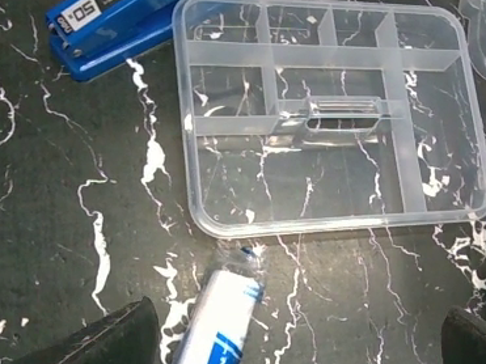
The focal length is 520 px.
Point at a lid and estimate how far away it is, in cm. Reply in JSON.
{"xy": [330, 113], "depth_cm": 32.5}
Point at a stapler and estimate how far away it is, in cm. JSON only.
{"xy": [118, 17], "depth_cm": 29.0}
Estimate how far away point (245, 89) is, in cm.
34.0
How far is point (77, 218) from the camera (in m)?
0.30
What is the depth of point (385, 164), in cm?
35.8
